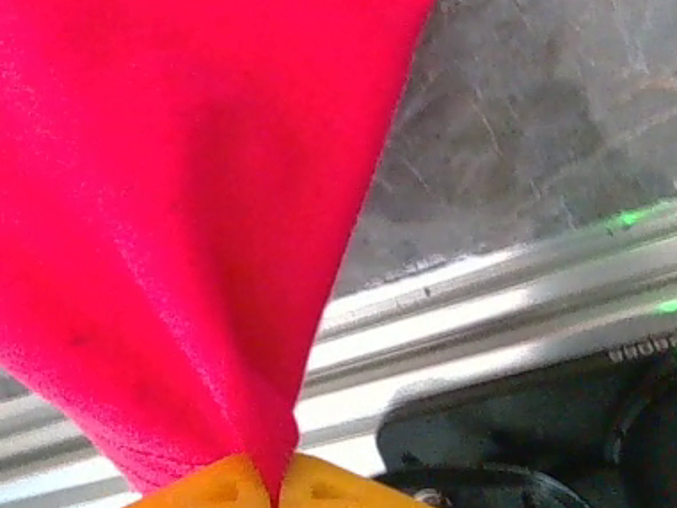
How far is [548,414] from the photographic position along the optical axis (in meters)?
0.222

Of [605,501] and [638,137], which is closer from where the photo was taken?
[638,137]

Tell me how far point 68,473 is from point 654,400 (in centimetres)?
21.7

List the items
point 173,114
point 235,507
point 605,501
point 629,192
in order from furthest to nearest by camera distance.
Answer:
point 605,501 > point 629,192 > point 173,114 > point 235,507

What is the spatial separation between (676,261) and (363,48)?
10.7cm

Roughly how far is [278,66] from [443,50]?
0.158ft

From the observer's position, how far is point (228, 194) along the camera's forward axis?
7.04 inches

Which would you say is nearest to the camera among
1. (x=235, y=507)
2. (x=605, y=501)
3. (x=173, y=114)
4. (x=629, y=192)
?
(x=235, y=507)

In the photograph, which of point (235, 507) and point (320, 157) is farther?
point (320, 157)

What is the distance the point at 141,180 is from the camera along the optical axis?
175 mm

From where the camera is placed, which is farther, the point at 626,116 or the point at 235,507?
the point at 626,116

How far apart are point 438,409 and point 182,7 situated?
0.146 metres

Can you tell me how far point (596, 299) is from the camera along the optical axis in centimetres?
21.2

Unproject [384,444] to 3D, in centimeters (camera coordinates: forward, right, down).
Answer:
(24.0, 1.5, 6.5)

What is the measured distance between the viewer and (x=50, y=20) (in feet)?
0.592

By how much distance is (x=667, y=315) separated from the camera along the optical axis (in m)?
0.207

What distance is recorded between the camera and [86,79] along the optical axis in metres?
0.178

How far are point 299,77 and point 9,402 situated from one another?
0.187 metres

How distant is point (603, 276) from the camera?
0.686 ft

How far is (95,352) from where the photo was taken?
193 mm

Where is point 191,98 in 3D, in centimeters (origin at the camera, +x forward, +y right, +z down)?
(17.8, -3.9, -4.1)

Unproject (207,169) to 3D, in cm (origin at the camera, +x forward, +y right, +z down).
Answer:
(17.8, -3.4, -2.2)
